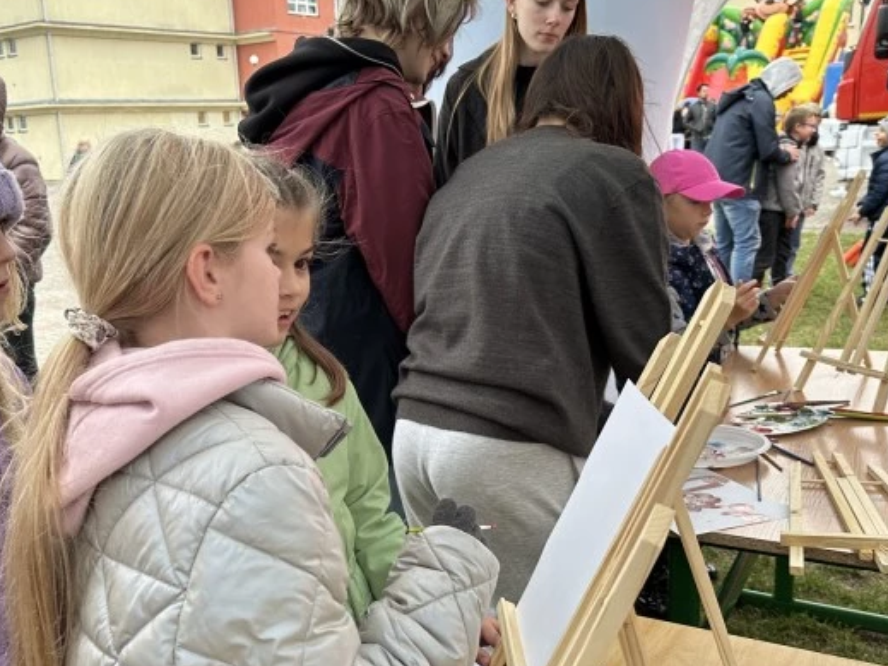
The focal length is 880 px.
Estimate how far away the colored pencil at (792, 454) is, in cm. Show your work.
Edges: (768, 440), (814, 465)
Actual size parallel to the image plane ~ 12.1 cm
Size in the image = sqrt((814 - 768)**2 + (465 - 440)**2) = 52 px
Distance from the camera = focal length * actual size / size in the image = 880 * 12.1 / 52 = 204.8 cm
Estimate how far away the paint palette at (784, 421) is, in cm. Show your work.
Edges: (731, 418), (832, 418)
Actual size parallel to the image plane ~ 26.2 cm
Size in the image = 832 - 731 = 101 px
Distance from the camera = focal length * actual size / size in the image = 880 * 26.2 / 101 = 228.3 cm
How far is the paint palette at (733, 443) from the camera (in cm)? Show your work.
Edges: (707, 441), (769, 449)
Actual size parallel to the image plane ~ 14.7 cm
Size in the image = sqrt((769 - 707)**2 + (449 - 441)**2) = 63 px
Distance from the camera = focal length * actual size / size in the image = 880 * 14.7 / 63 = 205.3 cm
